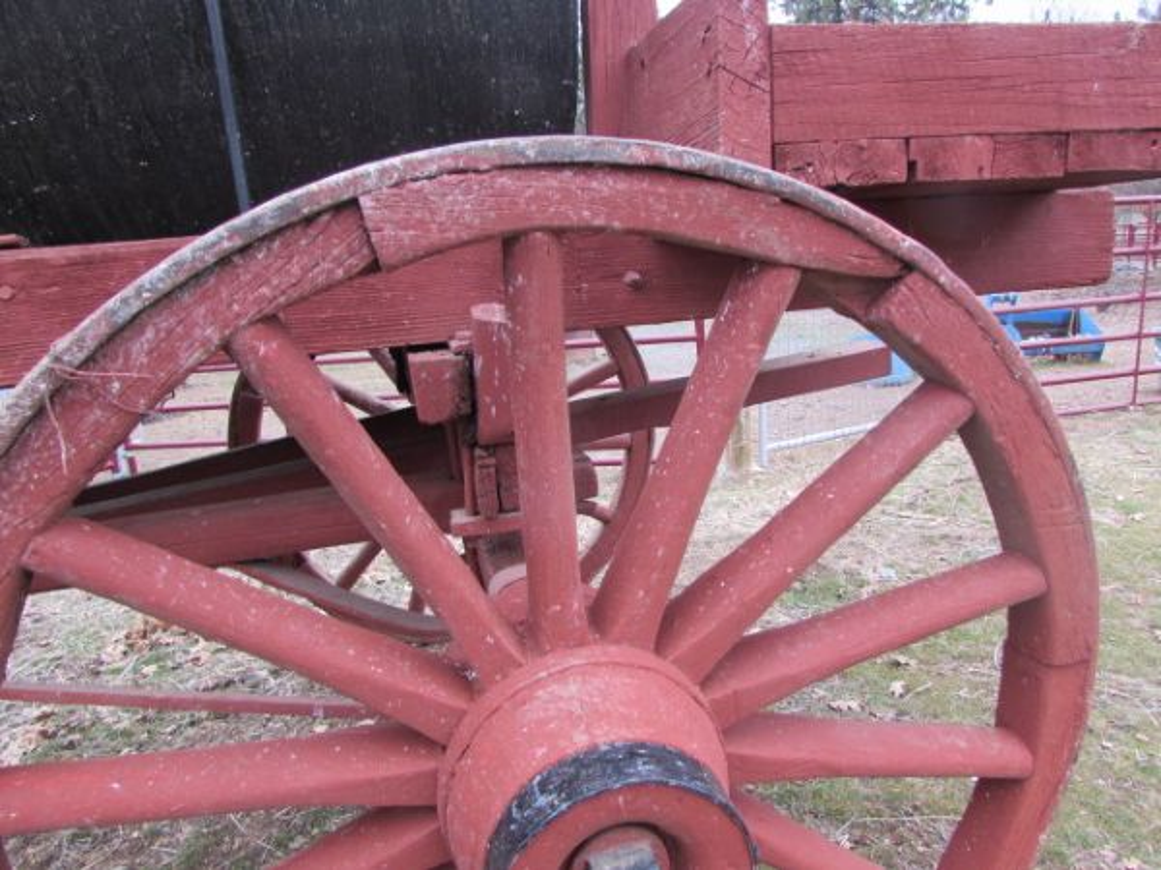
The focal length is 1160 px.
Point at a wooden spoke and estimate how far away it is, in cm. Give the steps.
Position in the image: (254, 625)
Endpoints: (41, 536), (463, 706)
Apparent size = sqrt((463 - 41)^2 + (706 - 536)^2) = 455 px
Physical size ≈ 44.9 cm
Distance = focal length * physical size / apparent size = 1160 * 44.9 / 455 = 114.5 cm
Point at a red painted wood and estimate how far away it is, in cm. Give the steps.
Position in the image: (612, 211)
Endpoints: (360, 200), (894, 261)
Apparent size = sqrt((894 - 360)^2 + (261 - 200)^2) = 537 px
Physical size ≈ 50.9 cm
Distance = focal length * physical size / apparent size = 1160 * 50.9 / 537 = 110.0 cm
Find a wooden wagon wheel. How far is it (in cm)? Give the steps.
Position in the image: (362, 559)
Endpoints: (250, 567), (653, 435)
Apparent size = sqrt((653 - 250)^2 + (567 - 435)^2) = 424 px
Physical size ≈ 95.1 cm
Distance = focal length * physical size / apparent size = 1160 * 95.1 / 424 = 260.2 cm
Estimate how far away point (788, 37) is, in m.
1.216
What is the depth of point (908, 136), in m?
1.261
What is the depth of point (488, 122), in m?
1.494
